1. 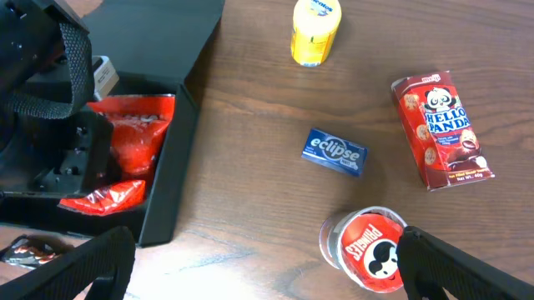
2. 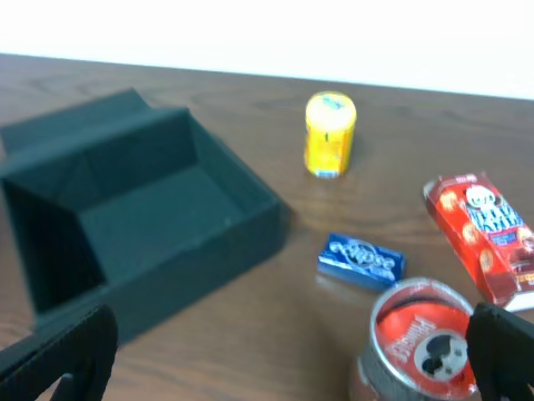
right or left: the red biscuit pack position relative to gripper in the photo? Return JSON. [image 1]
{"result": "right"}
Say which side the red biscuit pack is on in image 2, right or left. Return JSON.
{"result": "right"}
